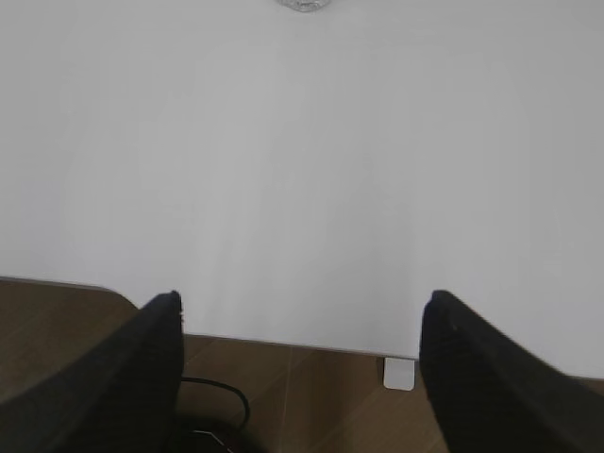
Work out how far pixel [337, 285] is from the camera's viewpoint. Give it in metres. Approximately 0.318 m.
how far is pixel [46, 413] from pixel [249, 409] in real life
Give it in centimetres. ~95.8 cm
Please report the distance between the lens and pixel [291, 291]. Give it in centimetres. It's about 31.7 cm away.
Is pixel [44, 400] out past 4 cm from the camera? yep
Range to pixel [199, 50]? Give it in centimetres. Looks like 38.8 cm.
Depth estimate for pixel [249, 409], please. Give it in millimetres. The camera is 946 mm from pixel [249, 409].
